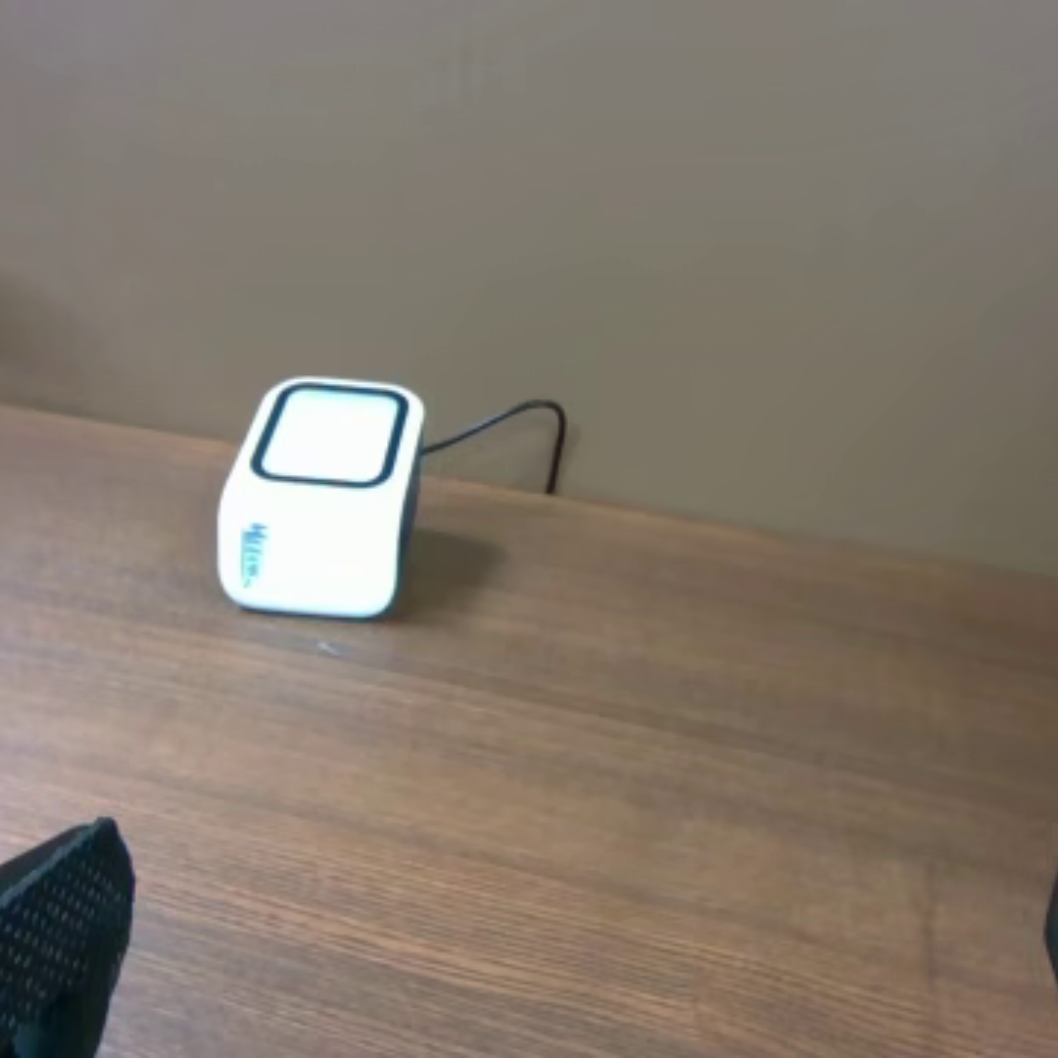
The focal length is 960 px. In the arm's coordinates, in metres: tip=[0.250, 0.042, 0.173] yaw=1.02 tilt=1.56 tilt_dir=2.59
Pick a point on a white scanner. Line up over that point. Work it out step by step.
White scanner: at (321, 483)
Going straight down, the gripper lands: below the image
Offset right in the image ≈ -0.124 m
Offset up in the image ≈ 0.368 m
Image right, in the arm's axes = (cos(yaw), sin(yaw)) = (cos(1.02), sin(1.02)) = (0.523, 0.852)
Image up, in the arm's axes = (-sin(yaw), cos(yaw)) = (-0.852, 0.523)
Move = offset right × image right + offset up × image up = -0.124 × (0.523, 0.852) + 0.368 × (-0.852, 0.523) = (-0.378, 0.087) m
Goal = tip + move = (0.250, 0.042) + (-0.378, 0.087) = (-0.128, 0.129) m
Length of the move = √((-0.378)² + 0.087²) = 0.388 m
Lined up before the move (within 0.02 m)? 0.388 ≥ 0.02, so no
